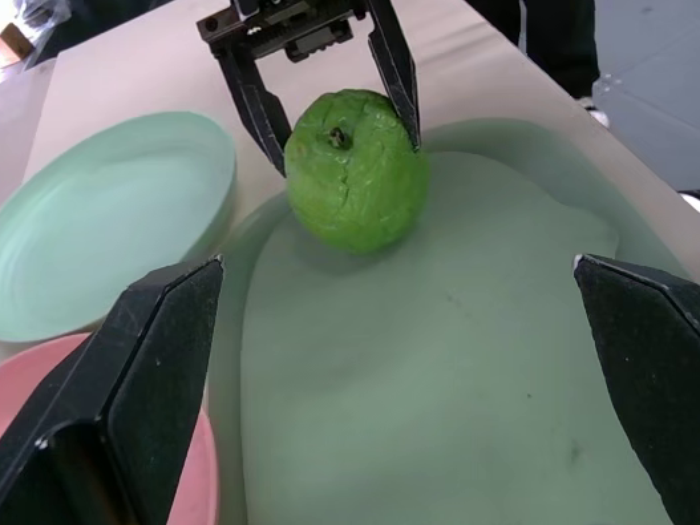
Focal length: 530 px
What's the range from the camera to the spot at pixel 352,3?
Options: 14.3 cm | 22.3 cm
22.3 cm
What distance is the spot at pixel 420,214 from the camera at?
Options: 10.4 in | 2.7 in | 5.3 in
10.4 in
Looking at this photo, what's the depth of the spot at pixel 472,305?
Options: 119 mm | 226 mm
226 mm
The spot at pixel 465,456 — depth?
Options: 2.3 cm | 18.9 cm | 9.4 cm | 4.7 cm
18.9 cm
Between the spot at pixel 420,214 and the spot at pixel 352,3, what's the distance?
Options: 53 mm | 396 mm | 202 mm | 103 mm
103 mm
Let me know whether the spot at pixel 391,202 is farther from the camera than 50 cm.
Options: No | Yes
No
